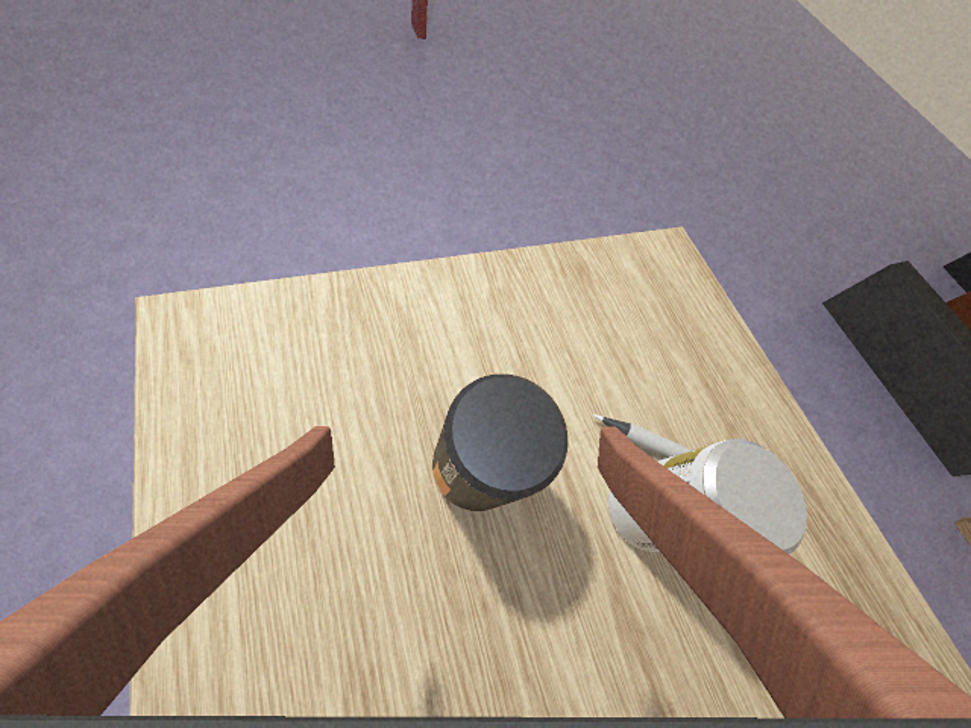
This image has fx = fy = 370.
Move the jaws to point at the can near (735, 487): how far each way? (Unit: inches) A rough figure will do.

right: 6 inches, down: 2 inches

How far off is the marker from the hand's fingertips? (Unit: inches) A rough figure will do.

10 inches

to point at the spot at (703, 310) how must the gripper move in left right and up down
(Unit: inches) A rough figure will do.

right: 10 inches, up: 1 inch

